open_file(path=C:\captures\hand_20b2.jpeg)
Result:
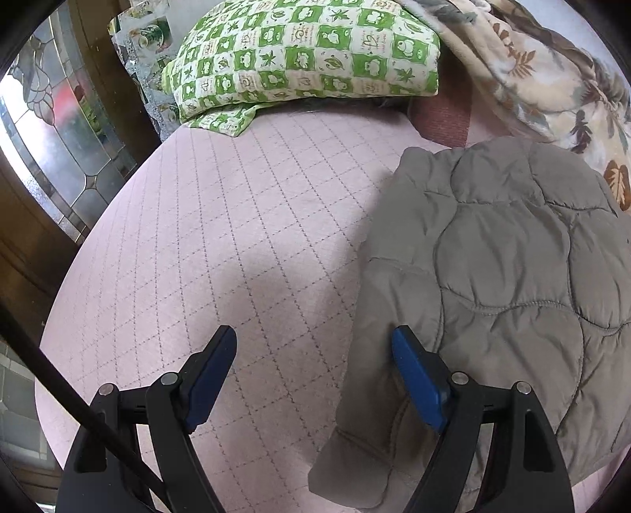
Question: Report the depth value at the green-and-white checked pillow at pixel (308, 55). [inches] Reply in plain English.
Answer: Looks like 9.3 inches.

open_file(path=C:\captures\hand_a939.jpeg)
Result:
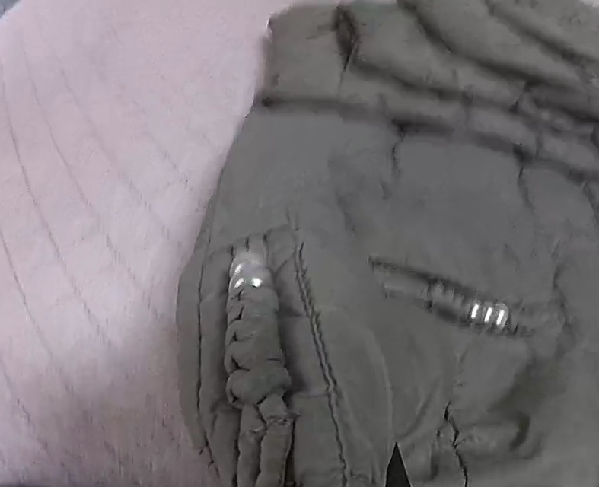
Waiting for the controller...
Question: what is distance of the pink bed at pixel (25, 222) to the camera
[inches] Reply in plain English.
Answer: About 12.1 inches.

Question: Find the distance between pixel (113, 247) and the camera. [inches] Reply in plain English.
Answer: About 11.5 inches.

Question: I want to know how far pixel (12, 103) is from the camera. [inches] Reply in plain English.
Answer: Maybe 16.7 inches.

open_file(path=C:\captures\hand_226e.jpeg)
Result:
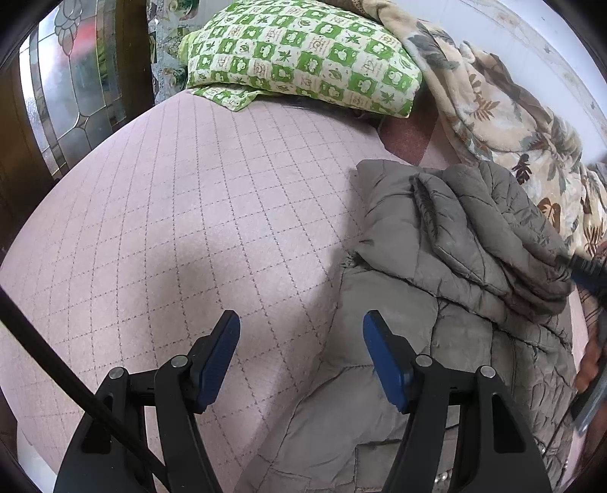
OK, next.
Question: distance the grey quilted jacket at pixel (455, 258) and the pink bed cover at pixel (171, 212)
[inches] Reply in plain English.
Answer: Best guess: 12.0 inches.

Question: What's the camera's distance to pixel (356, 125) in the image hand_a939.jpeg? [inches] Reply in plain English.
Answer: Looks like 11.7 inches.

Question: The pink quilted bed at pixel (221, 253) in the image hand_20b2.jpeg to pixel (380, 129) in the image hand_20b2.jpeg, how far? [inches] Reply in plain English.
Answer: Straight line: 11.7 inches.

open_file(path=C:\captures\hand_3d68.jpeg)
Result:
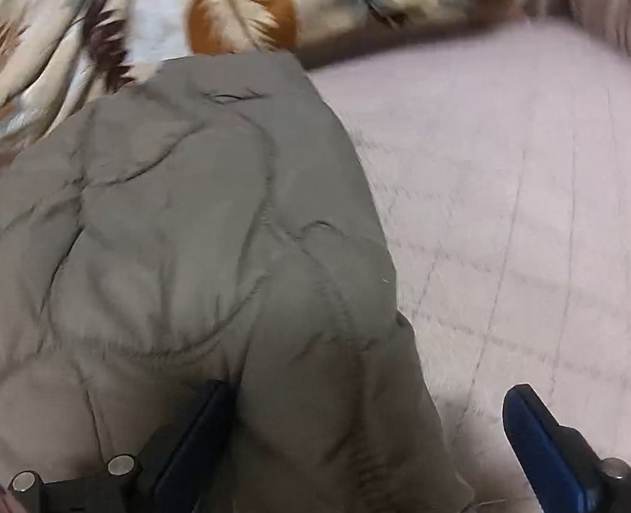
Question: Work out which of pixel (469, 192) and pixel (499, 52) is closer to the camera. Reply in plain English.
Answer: Pretty sure it's pixel (469, 192).

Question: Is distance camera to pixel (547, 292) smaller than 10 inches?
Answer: yes

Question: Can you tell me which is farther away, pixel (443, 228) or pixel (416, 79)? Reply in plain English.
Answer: Pixel (416, 79) is further away.

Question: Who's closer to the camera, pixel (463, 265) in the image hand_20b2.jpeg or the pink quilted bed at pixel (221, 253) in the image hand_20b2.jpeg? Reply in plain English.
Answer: Pixel (463, 265) in the image hand_20b2.jpeg, I think.

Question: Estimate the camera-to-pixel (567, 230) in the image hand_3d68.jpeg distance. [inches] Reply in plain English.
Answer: Roughly 6.8 inches.

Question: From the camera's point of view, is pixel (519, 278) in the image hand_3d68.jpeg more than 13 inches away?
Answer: no

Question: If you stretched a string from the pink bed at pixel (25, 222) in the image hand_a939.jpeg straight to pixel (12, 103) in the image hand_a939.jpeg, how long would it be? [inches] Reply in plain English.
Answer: ~8.2 inches

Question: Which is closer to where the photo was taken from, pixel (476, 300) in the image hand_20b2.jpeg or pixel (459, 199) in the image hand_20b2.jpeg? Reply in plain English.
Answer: Pixel (476, 300) in the image hand_20b2.jpeg is the nearer one.

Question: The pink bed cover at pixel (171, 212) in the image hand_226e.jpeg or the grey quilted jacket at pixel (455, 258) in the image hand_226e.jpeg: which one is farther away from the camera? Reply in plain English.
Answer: The pink bed cover is further away.

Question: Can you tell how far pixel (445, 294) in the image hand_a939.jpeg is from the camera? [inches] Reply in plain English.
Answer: It's roughly 8.2 inches from the lens.

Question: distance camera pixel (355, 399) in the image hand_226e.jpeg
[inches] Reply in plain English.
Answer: It's about 5.2 inches away.

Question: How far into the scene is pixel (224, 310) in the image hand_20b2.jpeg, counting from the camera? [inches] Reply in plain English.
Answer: 8.0 inches, roughly.

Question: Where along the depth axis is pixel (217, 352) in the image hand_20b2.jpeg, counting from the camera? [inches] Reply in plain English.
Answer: Roughly 3.6 inches from the viewpoint.

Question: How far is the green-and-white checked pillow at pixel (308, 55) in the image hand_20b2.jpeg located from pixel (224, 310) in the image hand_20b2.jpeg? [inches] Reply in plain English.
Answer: Best guess: 13.0 inches.

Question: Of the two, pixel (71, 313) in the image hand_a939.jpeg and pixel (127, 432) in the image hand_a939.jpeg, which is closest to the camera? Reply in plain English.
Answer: It looks like pixel (127, 432) in the image hand_a939.jpeg is nearer.

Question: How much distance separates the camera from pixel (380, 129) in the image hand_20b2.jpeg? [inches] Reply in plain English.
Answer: It's about 13.1 inches away.

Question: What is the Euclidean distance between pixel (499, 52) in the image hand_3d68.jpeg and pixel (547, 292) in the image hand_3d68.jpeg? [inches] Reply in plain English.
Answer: It comes to 11.3 inches.

